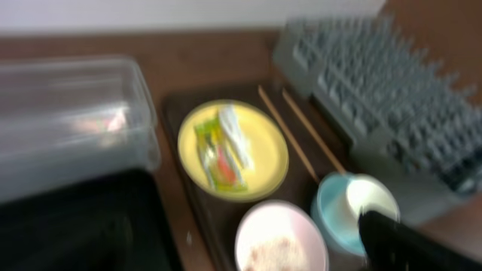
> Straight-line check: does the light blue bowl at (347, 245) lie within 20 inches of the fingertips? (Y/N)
Y
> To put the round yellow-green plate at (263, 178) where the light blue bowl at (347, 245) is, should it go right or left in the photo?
right
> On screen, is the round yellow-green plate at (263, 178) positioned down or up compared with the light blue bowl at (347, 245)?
up
